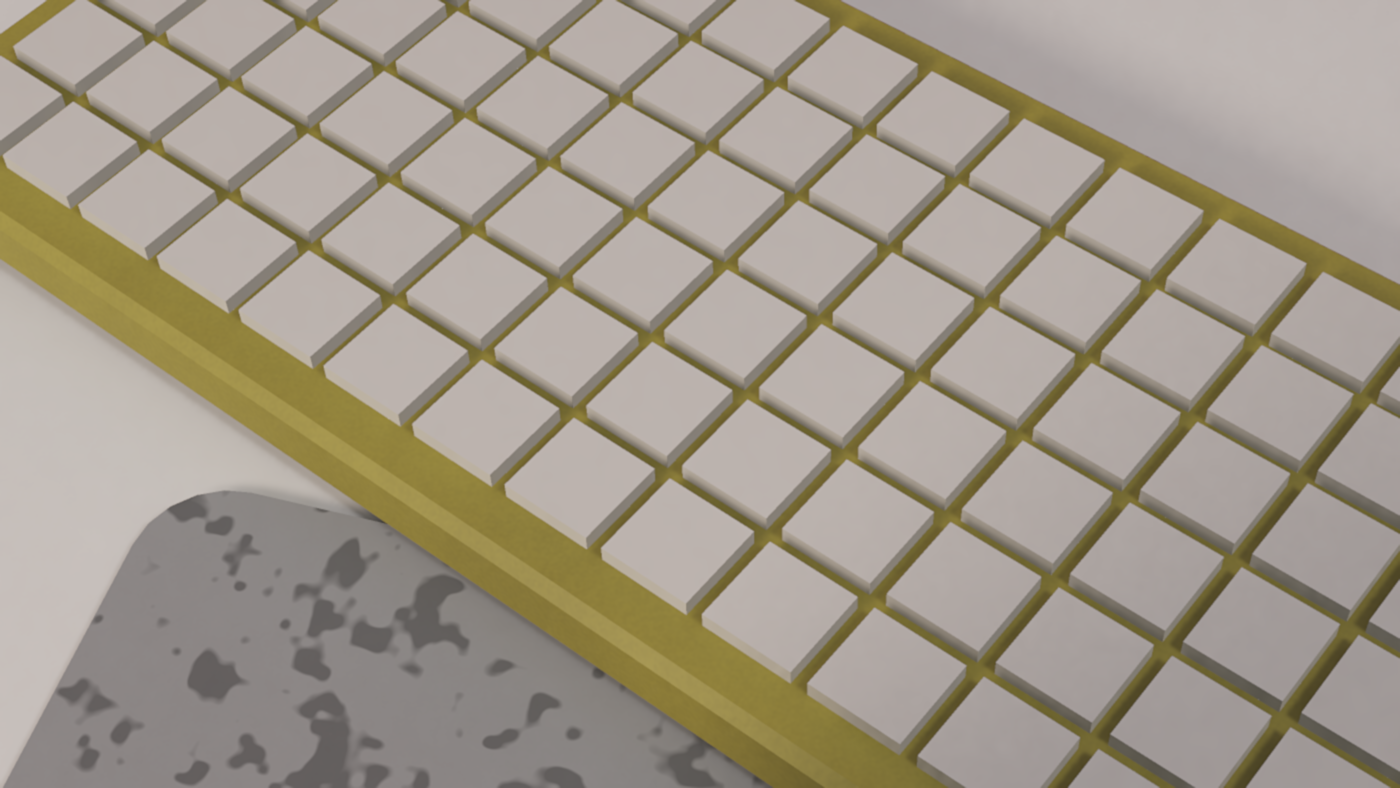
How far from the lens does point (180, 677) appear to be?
361 millimetres

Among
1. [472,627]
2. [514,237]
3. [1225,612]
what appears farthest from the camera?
[514,237]

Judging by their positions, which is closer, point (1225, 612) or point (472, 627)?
point (1225, 612)

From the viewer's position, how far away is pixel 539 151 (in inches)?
15.99

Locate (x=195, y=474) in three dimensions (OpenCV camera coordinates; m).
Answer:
(-0.082, 0.013, 0.387)

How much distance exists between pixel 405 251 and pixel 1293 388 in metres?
0.143

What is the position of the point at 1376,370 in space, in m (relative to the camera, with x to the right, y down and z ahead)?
(0.105, -0.004, 0.372)

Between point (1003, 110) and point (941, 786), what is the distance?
0.129 meters

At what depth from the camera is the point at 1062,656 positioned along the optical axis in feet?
1.111

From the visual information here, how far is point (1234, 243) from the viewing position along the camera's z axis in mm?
386

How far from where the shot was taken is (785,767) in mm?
337

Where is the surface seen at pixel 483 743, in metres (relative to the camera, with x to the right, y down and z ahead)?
(-0.032, 0.051, 0.352)

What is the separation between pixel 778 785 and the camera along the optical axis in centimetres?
34.2

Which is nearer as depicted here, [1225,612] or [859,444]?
[1225,612]

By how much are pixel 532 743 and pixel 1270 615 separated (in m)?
0.108

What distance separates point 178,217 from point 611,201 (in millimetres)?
72

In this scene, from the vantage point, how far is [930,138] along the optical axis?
0.403m

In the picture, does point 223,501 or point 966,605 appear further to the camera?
point 223,501

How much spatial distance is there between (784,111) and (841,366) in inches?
2.23

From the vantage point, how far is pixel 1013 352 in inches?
14.70

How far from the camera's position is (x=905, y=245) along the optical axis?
1.275ft

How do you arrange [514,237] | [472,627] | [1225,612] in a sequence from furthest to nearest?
1. [514,237]
2. [472,627]
3. [1225,612]

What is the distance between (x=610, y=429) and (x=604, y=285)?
0.028 metres
